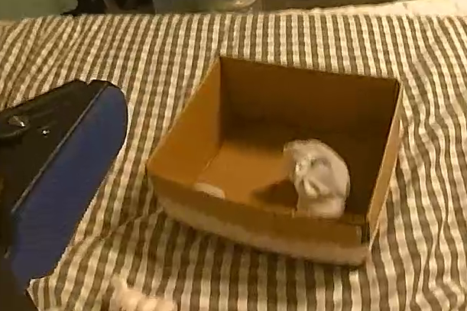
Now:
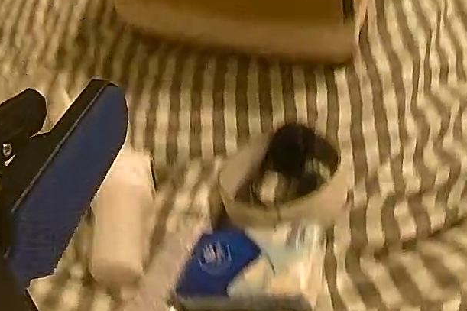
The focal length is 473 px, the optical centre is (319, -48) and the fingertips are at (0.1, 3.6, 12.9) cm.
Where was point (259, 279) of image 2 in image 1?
out of view
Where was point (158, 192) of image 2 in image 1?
out of view
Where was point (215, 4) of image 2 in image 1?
[255, 224]
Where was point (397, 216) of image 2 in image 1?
out of view
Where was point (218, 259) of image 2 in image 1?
out of view
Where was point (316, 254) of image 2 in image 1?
out of view
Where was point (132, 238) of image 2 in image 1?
out of view
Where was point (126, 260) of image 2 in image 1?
out of view
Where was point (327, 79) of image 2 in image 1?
[343, 278]
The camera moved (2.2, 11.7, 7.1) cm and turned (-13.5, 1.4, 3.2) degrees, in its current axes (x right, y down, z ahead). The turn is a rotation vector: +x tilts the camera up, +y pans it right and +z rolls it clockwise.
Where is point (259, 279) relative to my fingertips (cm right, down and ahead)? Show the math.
In image 1: out of view, so can't triangulate
Depth by eye ~ 18.9 cm
Right of the camera ~ -2.9 cm
Down from the camera ~ 15.9 cm
From the fingertips = (right, down, depth) - fingertips = (-2.9, 15.9, 18.9) - (0.1, 3.6, 12.9) = (-3.0, 12.3, 6.0) cm
Between the fingers? no
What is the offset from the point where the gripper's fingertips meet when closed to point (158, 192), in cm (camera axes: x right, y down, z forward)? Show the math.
In image 1: out of view, so can't triangulate
Depth by eye ~ 28.2 cm
Right of the camera ~ -11.1 cm
Down from the camera ~ 16.6 cm
From the fingertips = (right, down, depth) - fingertips = (-11.1, 16.6, 28.2) - (0.1, 3.6, 12.9) = (-11.2, 13.0, 15.3) cm
Between the fingers? no
